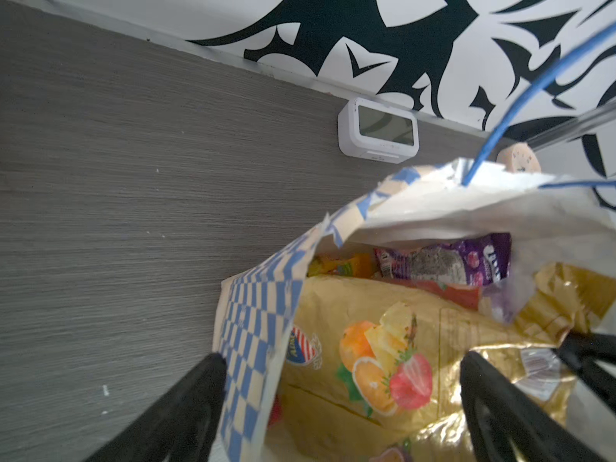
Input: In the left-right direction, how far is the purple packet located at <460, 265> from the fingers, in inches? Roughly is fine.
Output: Best guess: 5in to the right.
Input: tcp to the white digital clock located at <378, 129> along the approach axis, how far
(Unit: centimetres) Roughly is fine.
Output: I'd say 37cm.
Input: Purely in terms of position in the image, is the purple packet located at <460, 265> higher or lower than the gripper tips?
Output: The purple packet located at <460, 265> is higher in the image.
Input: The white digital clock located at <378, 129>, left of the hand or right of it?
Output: That's right.
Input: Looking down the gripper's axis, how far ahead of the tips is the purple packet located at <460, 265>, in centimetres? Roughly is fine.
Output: Approximately 15cm.
